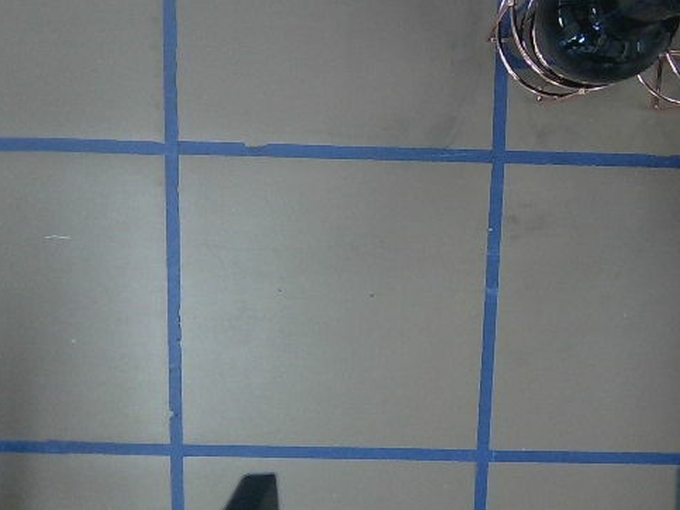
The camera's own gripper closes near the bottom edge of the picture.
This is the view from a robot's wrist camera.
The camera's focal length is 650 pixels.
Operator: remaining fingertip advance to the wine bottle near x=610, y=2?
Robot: 14.2 centimetres along the approach axis.
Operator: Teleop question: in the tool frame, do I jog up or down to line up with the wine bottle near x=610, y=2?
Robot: Shift up.
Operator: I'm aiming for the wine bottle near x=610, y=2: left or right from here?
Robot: The wine bottle near x=610, y=2? right.
